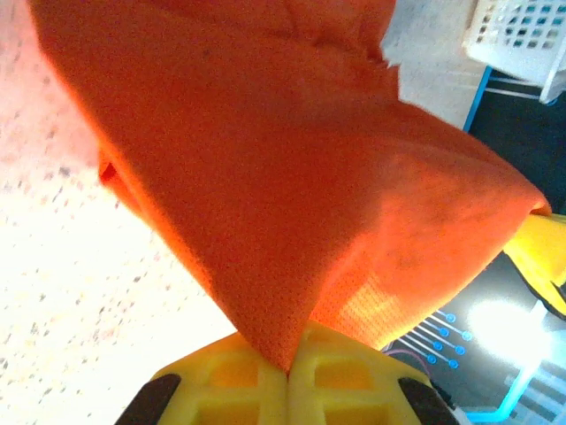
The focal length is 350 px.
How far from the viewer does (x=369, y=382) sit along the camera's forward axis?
6.3 cm

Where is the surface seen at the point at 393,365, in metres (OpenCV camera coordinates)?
(0.022, 0.030, 0.067)

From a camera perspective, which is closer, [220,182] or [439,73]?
[220,182]

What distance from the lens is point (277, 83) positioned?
0.189 meters

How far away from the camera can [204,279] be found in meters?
0.085

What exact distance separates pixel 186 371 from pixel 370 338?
0.280 ft

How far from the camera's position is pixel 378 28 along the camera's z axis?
25.3 cm

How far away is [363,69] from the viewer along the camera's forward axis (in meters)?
0.246

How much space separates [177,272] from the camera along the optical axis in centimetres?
21.4

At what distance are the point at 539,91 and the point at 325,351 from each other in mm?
662

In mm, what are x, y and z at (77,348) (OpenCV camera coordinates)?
(-109, 72, 181)

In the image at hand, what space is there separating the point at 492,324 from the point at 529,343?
0.061m

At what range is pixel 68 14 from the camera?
124mm

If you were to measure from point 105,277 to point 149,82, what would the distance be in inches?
4.00

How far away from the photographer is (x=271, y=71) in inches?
7.41

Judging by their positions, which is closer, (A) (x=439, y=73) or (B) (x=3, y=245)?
(B) (x=3, y=245)

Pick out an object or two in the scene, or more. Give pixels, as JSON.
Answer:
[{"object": "orange t-shirt", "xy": [266, 177]}]

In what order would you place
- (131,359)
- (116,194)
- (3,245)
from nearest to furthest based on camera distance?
1. (3,245)
2. (116,194)
3. (131,359)
